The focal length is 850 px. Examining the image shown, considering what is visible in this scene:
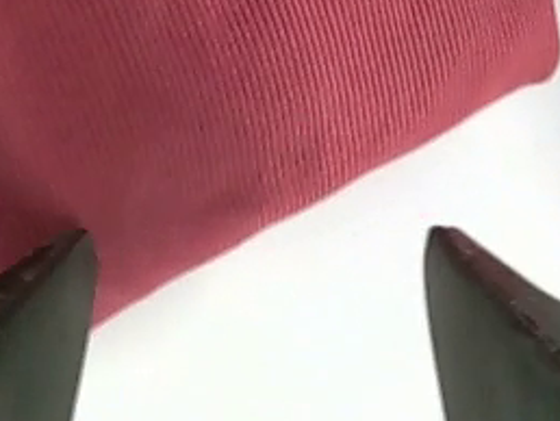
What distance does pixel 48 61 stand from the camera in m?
0.145

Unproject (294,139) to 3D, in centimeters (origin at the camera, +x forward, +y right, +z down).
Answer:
(16.6, 0.3, -1.4)

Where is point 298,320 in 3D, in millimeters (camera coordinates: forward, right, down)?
(225, 5, 28)

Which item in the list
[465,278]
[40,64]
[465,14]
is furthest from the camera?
[465,14]

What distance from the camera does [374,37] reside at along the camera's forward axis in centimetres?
16.9

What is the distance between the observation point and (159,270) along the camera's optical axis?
168 millimetres

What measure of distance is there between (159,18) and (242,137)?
0.092ft

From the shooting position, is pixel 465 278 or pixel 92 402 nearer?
pixel 465 278

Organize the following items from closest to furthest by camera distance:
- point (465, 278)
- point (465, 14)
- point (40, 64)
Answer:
point (465, 278)
point (40, 64)
point (465, 14)

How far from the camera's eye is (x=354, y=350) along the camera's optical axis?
9.47 inches

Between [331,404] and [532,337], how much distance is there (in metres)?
0.150

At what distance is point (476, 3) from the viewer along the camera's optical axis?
0.181 meters

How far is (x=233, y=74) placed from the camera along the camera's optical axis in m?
0.156

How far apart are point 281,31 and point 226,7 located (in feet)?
0.039

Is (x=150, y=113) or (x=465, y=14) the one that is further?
(x=465, y=14)

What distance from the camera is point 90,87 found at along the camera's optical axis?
0.149m

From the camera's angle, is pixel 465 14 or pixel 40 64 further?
pixel 465 14

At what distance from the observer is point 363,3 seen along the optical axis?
166mm

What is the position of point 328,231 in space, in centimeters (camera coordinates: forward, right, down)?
(22.3, 1.2, 0.5)

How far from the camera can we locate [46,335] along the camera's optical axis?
11.9 centimetres

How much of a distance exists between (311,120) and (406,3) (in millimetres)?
32

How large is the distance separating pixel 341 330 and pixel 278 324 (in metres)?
0.023

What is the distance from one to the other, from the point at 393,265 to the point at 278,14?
0.105 meters
